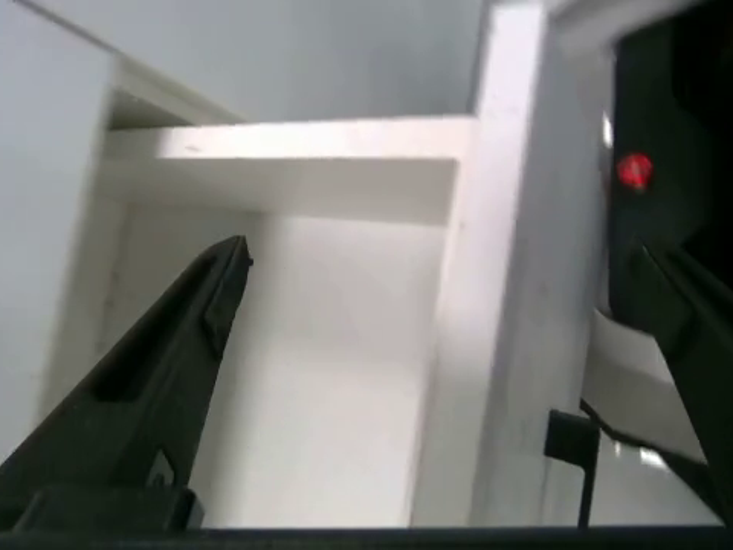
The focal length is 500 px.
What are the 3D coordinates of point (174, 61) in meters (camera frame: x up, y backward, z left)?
(0.103, -0.253, 0.092)

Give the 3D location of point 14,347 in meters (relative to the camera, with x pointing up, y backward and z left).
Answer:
(-0.029, -0.206, 0.137)

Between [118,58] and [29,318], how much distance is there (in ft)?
0.38

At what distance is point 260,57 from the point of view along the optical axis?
29.7 centimetres

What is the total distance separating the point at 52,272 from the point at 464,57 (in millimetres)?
461

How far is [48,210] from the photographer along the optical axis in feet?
0.69

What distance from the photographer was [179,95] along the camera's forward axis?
0.840ft

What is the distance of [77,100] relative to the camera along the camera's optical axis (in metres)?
0.22

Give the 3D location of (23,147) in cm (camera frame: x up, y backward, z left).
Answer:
(4.9, -20.3, 13.1)

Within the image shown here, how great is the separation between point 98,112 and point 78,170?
0.089 ft

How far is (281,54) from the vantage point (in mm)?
311

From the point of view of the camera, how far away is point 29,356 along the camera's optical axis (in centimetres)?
21.0

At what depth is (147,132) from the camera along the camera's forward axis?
26.4 centimetres

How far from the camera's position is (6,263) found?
20.1cm

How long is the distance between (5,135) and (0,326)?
2.84 inches

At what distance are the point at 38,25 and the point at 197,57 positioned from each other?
0.07 m

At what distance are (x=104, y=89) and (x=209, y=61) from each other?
2.43 inches

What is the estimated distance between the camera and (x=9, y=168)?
200mm
